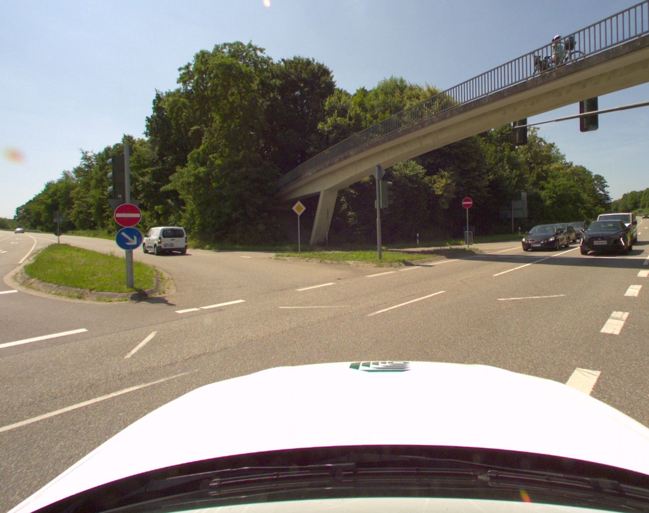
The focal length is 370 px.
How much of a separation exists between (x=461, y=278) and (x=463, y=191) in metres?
26.4

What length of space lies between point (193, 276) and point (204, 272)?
1209 millimetres

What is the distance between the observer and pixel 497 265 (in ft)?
41.9

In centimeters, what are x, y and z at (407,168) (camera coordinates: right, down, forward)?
(734, -759, 3092)

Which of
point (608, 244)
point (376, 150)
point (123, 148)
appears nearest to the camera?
point (608, 244)

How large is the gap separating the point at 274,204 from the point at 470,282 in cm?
2659

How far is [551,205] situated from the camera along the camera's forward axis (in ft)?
178

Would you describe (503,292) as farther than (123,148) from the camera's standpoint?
No

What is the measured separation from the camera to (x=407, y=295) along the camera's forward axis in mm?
8257

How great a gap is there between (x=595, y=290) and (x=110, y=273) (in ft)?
47.7

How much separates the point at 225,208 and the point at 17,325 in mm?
24528

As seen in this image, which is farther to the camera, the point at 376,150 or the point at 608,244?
the point at 376,150

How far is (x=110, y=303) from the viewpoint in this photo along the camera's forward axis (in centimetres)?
934

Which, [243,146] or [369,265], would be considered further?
[243,146]

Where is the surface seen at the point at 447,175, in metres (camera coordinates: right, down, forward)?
(11.17, -7.16, 31.26)

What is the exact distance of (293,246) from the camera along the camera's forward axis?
2940 cm

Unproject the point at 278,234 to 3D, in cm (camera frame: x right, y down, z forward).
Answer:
(-364, -182, 3107)

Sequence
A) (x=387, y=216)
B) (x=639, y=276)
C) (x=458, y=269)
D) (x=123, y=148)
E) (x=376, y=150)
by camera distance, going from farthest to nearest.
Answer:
(x=123, y=148) > (x=387, y=216) > (x=376, y=150) > (x=458, y=269) > (x=639, y=276)

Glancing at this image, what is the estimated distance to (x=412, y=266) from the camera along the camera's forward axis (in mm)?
13965

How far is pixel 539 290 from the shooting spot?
767 centimetres

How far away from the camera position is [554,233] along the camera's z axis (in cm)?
1838

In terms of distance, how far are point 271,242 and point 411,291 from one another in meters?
23.1

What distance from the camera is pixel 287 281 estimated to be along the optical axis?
11507 mm
